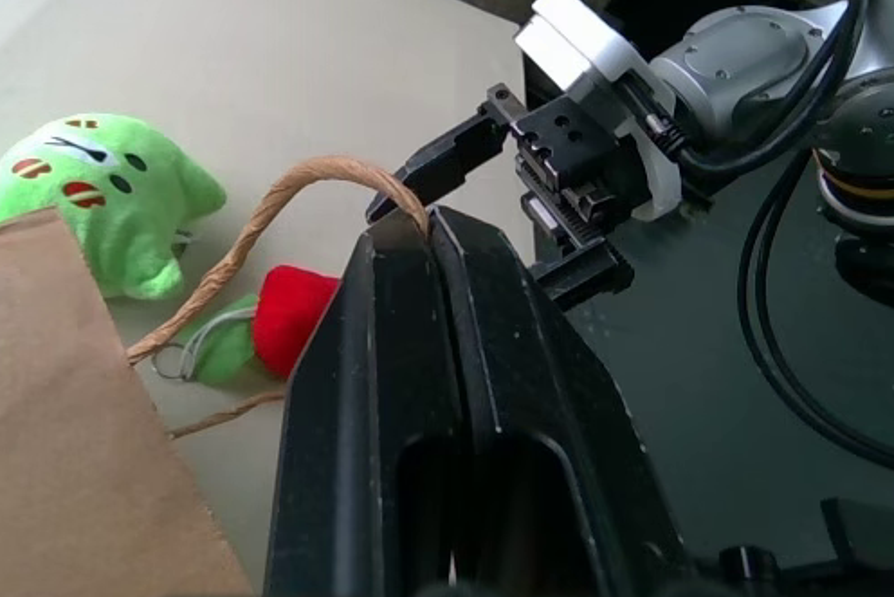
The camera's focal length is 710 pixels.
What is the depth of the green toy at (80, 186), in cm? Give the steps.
True size ≈ 6.6 cm
Edges: (10, 150), (177, 236)
Size in pixels = √((177 - 10)² + (236 - 150)²) = 188 px
Depth = focal length × true size / size in pixels = 710 × 6.6 / 188 = 24.9 cm
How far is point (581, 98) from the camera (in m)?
0.24
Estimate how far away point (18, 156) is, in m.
0.25
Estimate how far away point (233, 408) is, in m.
0.28
